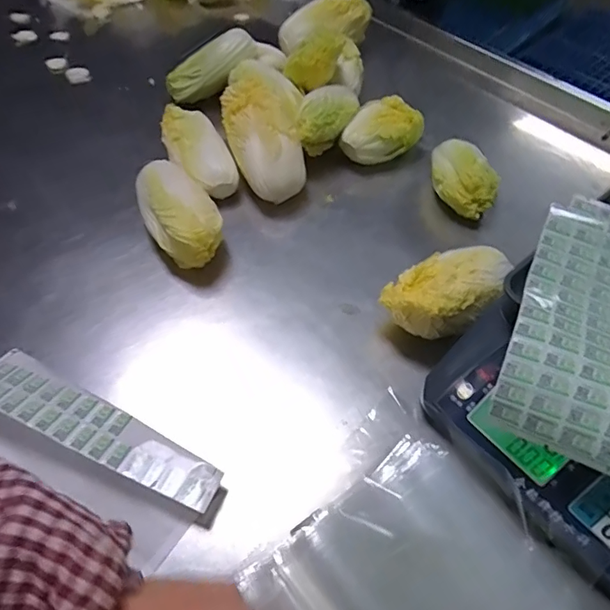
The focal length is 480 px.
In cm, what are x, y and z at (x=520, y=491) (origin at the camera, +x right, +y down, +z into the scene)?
(20.2, 17.5, 45.2)

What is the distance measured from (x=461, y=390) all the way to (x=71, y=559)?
36.8cm

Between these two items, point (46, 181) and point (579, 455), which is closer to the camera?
point (579, 455)

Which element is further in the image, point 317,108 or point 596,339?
point 317,108

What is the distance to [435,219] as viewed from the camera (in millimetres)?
717

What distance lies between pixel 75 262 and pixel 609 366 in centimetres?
62.9

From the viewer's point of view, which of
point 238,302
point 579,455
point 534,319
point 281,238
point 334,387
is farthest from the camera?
point 281,238

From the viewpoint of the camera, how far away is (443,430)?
50.5 centimetres

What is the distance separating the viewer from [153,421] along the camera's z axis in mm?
536

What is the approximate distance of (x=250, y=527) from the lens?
47.3cm

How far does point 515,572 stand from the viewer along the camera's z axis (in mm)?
428

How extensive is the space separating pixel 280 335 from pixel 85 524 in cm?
31.4

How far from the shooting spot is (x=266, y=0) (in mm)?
1123

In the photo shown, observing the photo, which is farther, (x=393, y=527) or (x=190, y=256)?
(x=190, y=256)

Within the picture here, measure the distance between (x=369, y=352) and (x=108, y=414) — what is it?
0.973 ft

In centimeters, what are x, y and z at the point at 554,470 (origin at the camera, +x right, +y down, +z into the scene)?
(23.1, 15.4, 44.6)

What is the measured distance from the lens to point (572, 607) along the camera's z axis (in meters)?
0.413

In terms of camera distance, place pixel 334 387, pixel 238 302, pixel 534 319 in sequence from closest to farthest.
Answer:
1. pixel 534 319
2. pixel 334 387
3. pixel 238 302

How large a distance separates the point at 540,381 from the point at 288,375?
266 millimetres

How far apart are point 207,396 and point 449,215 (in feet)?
1.469

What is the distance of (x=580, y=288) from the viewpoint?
465mm

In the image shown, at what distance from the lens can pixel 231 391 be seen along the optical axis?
55.1 cm

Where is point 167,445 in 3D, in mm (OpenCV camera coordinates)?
(-135, 139, 473)
